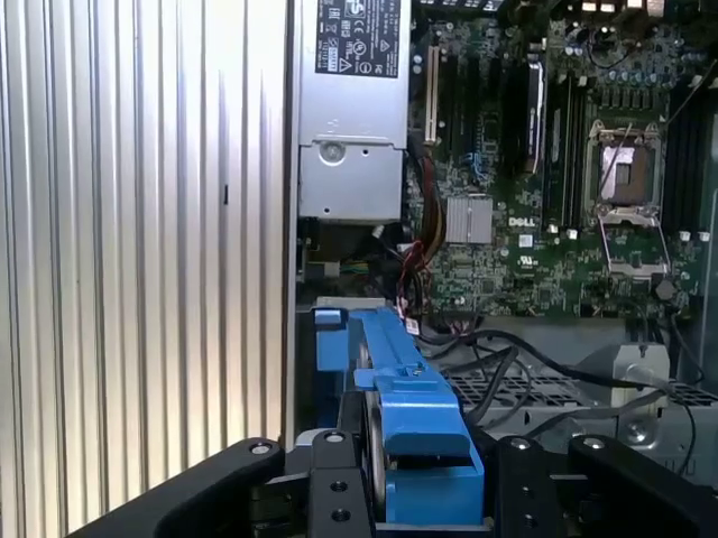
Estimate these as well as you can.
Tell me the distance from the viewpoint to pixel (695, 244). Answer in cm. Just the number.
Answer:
44.7
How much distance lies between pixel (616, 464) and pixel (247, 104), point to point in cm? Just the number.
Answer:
42.3
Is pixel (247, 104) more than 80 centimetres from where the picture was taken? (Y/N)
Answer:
N
